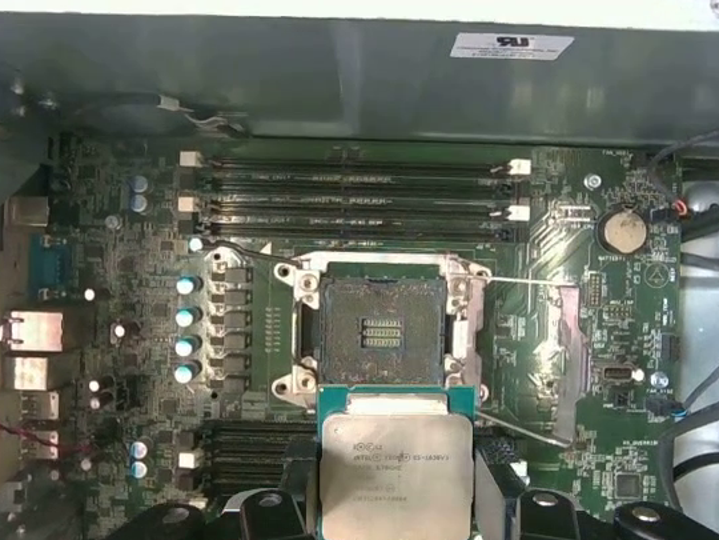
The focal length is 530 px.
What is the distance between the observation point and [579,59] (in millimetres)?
146

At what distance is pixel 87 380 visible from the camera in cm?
25.4

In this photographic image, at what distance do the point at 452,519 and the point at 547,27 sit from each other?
12.7 cm

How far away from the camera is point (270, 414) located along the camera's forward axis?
0.26 m

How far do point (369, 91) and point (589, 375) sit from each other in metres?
0.17

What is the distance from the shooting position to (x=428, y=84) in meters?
0.17

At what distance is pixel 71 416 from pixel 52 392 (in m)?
0.02

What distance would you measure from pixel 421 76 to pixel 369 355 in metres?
0.13

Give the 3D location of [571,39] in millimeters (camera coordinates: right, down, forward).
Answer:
(55, -60, 133)

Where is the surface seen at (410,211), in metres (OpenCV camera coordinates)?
(0.025, -0.028, 0.251)

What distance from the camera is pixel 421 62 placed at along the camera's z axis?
15.3cm

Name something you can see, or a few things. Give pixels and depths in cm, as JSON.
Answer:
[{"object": "motherboard", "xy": [579, 278], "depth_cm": 25.3}]

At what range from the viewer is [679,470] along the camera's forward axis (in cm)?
25.9

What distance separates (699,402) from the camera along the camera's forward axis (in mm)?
267

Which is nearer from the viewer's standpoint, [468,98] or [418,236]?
[468,98]

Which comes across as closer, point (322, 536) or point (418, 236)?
point (322, 536)

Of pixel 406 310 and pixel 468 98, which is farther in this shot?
pixel 406 310

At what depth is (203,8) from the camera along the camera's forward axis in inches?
4.00
